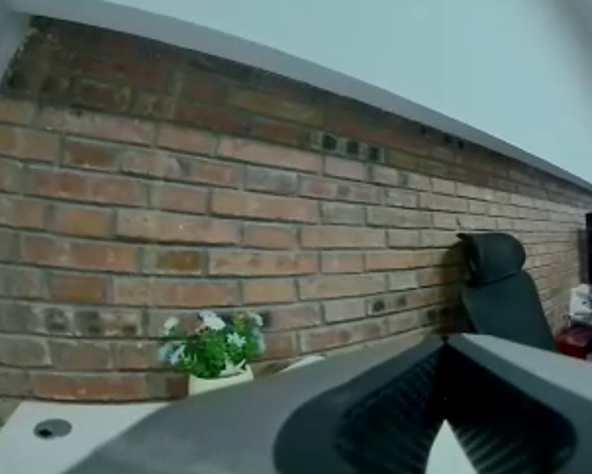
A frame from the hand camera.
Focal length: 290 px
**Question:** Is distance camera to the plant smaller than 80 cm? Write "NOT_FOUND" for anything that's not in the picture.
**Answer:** Yes

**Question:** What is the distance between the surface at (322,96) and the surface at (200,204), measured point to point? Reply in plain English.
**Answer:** Straight-line distance, the surface at (322,96) to the surface at (200,204): 38 cm.

